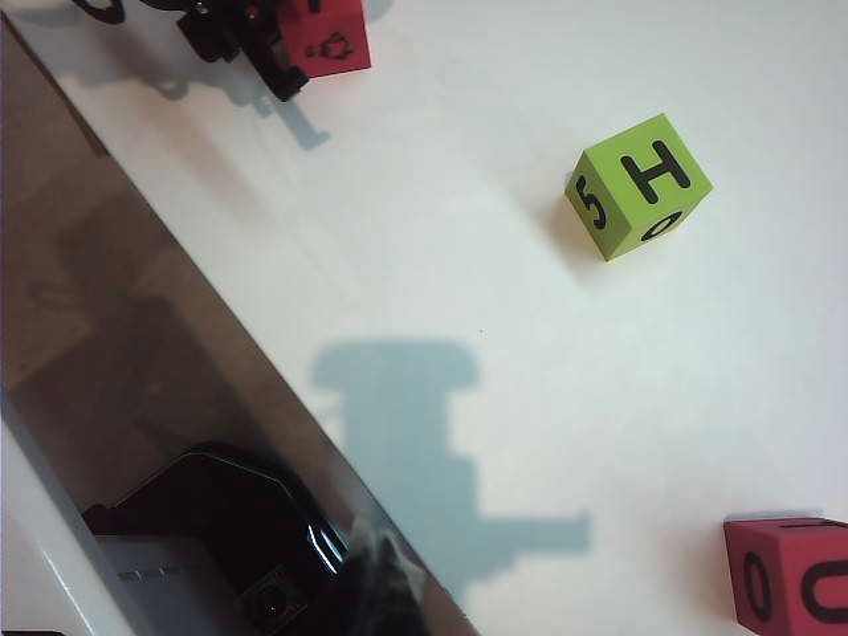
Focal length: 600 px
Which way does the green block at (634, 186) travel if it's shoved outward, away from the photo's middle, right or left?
Right.
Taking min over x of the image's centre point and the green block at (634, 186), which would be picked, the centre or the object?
The centre.
